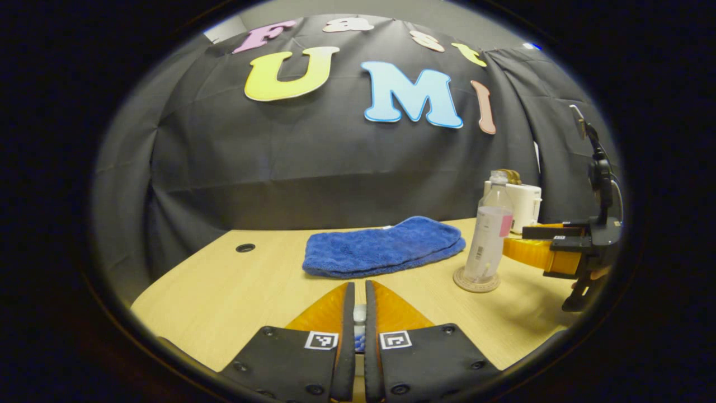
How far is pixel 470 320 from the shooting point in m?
0.158

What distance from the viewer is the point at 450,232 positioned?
0.397m

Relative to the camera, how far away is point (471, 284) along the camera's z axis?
0.770ft

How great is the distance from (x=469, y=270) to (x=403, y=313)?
9.15 inches

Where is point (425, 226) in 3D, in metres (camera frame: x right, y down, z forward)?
(0.183, 0.061, 0.461)

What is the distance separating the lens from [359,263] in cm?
30.8

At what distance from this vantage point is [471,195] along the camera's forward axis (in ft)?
1.943

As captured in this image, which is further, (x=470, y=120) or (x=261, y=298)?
(x=470, y=120)

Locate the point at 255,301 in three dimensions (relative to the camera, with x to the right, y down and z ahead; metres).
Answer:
(-0.168, 0.176, 0.217)

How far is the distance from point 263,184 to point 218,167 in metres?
0.189

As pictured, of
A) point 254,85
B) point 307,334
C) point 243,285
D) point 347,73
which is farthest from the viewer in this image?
point 347,73

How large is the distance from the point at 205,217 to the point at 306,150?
47.8 centimetres

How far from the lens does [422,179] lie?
57.2 centimetres

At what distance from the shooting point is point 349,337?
0.210 feet

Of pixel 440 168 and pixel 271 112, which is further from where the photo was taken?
pixel 440 168

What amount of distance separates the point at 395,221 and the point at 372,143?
30.4cm

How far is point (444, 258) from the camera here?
352mm

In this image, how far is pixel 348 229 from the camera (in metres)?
0.583

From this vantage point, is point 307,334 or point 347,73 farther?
point 347,73

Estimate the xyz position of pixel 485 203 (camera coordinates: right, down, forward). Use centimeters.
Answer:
(18.8, -0.6, 21.7)

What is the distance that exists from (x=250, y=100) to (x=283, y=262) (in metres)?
0.577

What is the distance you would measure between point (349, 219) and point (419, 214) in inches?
9.72

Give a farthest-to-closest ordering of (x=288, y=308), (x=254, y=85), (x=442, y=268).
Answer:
(x=254, y=85)
(x=442, y=268)
(x=288, y=308)
